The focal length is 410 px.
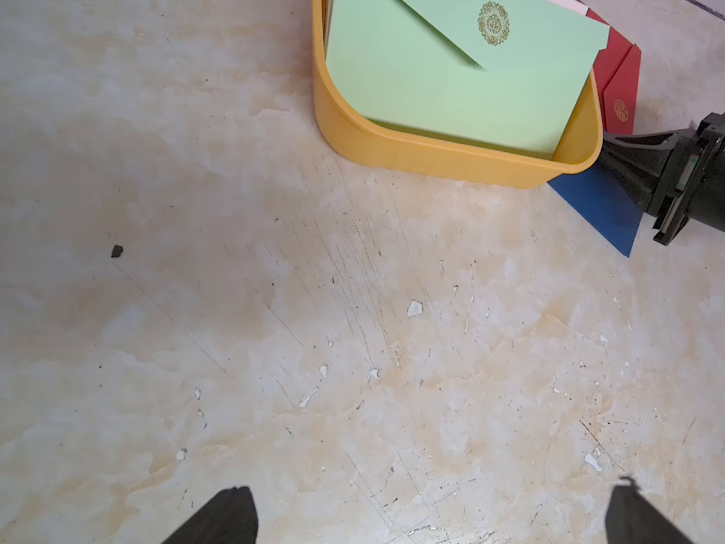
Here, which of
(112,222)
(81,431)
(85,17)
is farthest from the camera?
(85,17)

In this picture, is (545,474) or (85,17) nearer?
(85,17)

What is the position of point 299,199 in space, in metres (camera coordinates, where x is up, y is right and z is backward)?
(0.048, -0.042, -0.302)

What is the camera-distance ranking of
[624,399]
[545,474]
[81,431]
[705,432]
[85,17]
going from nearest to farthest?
[81,431] → [85,17] → [545,474] → [624,399] → [705,432]

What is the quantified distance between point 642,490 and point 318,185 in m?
0.380

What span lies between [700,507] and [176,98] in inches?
22.10

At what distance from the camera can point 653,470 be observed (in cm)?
34.5

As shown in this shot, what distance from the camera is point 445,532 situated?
0.910ft

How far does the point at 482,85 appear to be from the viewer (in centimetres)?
31.2

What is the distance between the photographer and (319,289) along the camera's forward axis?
0.956 ft

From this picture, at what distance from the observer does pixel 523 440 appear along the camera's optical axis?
1.021 feet

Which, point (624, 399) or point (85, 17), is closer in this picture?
point (85, 17)

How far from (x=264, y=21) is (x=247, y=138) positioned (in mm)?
93

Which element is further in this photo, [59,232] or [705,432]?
[705,432]

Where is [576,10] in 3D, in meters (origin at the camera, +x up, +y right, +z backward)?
(0.196, 0.172, -0.309)

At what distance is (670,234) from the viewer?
0.337 meters

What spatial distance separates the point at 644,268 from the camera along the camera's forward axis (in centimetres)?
39.9

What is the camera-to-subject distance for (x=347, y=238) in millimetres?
306

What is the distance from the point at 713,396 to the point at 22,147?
617 mm

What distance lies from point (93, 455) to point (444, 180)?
28.8 cm

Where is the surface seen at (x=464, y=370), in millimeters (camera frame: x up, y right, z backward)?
(-72, 82, -310)

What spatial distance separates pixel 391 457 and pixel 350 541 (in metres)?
0.053

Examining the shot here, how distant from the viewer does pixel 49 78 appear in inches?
10.73
